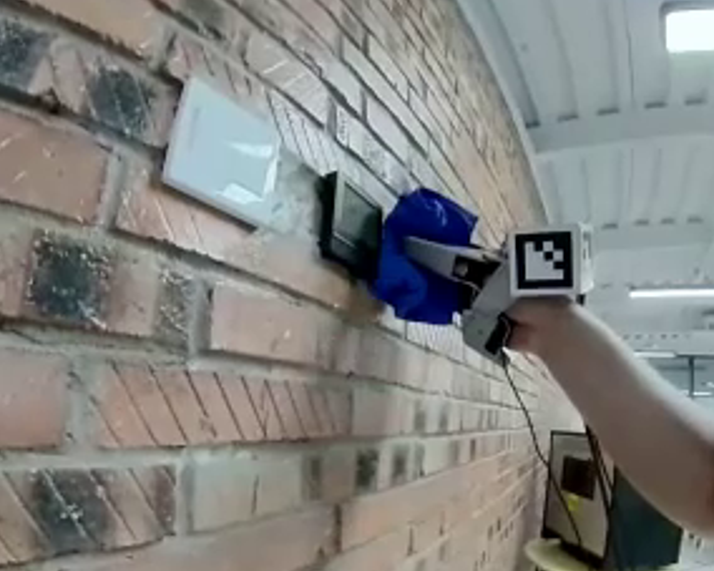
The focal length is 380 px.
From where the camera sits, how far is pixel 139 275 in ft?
0.679

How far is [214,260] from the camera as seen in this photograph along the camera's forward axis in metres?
0.256

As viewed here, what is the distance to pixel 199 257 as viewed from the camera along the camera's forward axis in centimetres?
24.7

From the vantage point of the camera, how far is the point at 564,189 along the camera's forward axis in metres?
2.946

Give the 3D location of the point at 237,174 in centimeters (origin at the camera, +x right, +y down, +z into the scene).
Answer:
(-8.5, -8.4, 27.9)

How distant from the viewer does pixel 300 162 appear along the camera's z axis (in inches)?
14.01

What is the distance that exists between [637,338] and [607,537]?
13.057 feet

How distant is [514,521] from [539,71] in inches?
83.58

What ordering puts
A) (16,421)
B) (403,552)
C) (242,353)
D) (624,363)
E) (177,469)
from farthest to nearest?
(403,552), (624,363), (242,353), (177,469), (16,421)

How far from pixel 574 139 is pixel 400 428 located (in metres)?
2.395

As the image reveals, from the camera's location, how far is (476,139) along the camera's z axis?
95.8cm

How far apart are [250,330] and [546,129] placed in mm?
2554

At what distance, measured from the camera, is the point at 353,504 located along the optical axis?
35.1cm

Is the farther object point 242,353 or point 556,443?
point 556,443

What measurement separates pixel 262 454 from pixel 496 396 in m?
0.776

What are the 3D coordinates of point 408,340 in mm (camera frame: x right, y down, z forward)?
(68, 70, 496)

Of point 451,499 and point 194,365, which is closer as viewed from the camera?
point 194,365

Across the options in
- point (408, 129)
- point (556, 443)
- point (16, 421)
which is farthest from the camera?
point (556, 443)

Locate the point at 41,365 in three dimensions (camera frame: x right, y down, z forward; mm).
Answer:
(-156, 31, 149)

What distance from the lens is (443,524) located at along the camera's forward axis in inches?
22.19

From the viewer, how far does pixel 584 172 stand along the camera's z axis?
8.824ft

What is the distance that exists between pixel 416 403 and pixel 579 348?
0.731ft

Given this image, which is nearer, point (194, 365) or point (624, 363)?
point (194, 365)
